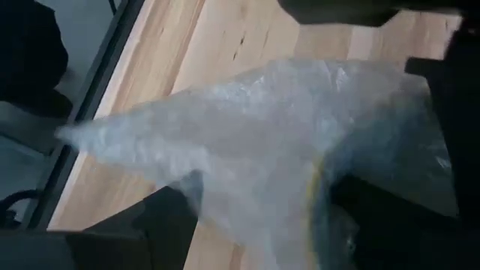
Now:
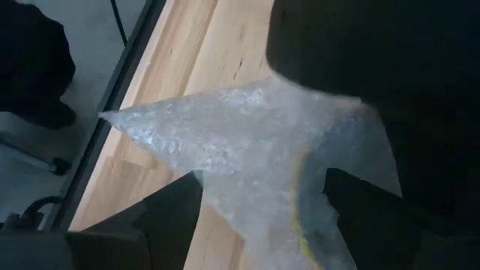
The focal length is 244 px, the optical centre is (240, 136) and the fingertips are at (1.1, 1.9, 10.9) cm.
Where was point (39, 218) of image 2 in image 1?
[10, 216]
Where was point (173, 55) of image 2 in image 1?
[165, 34]
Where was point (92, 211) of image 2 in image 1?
[73, 209]
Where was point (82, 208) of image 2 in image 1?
[61, 206]
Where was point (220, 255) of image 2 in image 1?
[219, 256]
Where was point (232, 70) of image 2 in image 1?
[231, 50]
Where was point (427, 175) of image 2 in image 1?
out of view
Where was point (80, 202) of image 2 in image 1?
[60, 199]
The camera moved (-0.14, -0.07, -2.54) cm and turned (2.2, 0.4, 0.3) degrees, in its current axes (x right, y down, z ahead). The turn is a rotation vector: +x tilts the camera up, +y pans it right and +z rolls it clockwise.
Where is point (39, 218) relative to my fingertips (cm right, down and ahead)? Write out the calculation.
In image 1: (10, 216)
Lens distortion: small
Corrected for the turn = (10, 216) rotated by (-2.2, -0.4, -0.3) degrees = (4, 228)
Disparity in x = 4 - 39 = -35 px
Pixels from centre = 4 - 240 = -236 px
Depth = (focal length * move right - pixels from centre * move ahead) / disparity = (244 * (-0.14) - (-236) * (-2.54)) / (-35) = (-34.16 - 599.44) / (-35) = -633.6 / (-35) = 18.1 cm
Right of the camera ≈ -15.2 cm
Down from the camera ≈ 6.2 cm
Offset = (right, down, depth) - fingertips = (-15.2, 6.2, 18.1) - (1.1, 1.9, 10.9) = (-16.3, 4.3, 7.2) cm
Between the fingers? no
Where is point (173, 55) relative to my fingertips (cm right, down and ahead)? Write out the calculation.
In image 1: (165, 34)
Lens distortion: small
Corrected for the turn = (165, 34) rotated by (-2.2, -0.4, -0.3) degrees = (164, 45)
Disparity in y = 45 - 55 = -10 px
Pixels from centre = 45 - 136 = -91 px
Depth = (focal length * move down - pixels from centre * move ahead) / disparity = (244 * (-0.07) - (-91) * (-2.54)) / (-10) = (-17.08 - 231.14) / (-10) = -248.22 / (-10) = 24.8 cm
Right of the camera = (x - centre x) * depth / focal length = (173 - 240) * 24.8 / 244 = -6.8 cm
Down from the camera = (y - centre y) * depth / focal length = (55 - 136) * 24.8 / 244 = -8.2 cm
Offset = (right, down, depth) - fingertips = (-6.8, -8.2, 24.8) - (1.1, 1.9, 10.9) = (-7.9, -10.1, 13.9) cm
Between the fingers? no
